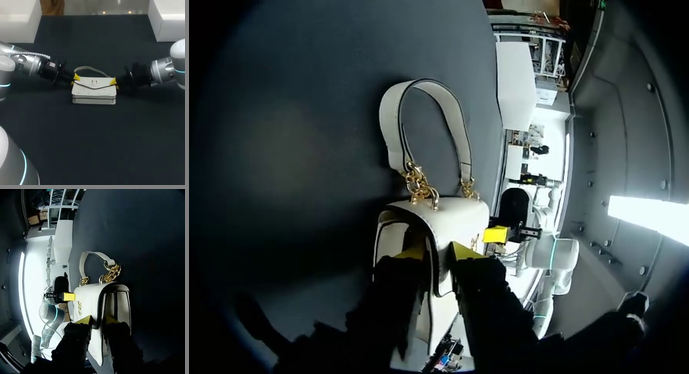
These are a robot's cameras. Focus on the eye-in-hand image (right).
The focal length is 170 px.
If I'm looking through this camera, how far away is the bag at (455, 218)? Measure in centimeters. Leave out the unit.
13.0
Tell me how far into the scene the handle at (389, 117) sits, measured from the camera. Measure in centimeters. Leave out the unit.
9.3
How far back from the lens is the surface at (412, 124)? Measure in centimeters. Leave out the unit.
13.5
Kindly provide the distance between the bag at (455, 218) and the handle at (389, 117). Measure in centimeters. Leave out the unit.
8.9
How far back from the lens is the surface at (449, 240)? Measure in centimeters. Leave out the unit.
10.9
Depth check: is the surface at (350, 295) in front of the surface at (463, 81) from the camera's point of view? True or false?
true
